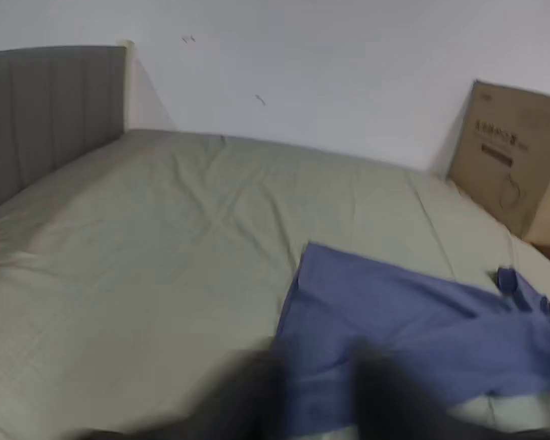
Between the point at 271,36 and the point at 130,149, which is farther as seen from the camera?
the point at 271,36

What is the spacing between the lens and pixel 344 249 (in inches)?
21.06

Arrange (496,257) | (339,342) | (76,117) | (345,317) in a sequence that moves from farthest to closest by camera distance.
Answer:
(76,117) > (496,257) > (345,317) > (339,342)

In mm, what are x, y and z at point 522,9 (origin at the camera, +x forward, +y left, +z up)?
(769, -1141, 1045)

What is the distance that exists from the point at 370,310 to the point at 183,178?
0.563 meters

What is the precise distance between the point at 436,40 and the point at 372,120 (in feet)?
1.547

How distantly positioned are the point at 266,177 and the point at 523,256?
0.795 metres

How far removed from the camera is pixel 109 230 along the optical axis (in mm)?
483

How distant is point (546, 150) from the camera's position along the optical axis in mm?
624

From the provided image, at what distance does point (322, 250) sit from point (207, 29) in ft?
3.340

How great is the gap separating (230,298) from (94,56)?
0.937 m

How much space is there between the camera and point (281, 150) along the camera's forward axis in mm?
1075

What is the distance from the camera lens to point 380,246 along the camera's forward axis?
56.1cm

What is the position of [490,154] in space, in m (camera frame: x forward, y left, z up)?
(0.920, -0.859, 0.274)

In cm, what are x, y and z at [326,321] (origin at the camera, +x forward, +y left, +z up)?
(35.0, -6.3, -13.0)

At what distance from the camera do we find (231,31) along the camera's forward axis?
98.8cm

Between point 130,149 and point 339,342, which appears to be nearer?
point 339,342

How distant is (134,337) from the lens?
305 mm

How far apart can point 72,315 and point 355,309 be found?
381mm

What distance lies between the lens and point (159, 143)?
988mm

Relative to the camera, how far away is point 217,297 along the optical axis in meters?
0.388

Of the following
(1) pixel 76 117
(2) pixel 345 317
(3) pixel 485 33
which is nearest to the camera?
(2) pixel 345 317

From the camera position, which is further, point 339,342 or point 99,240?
point 99,240
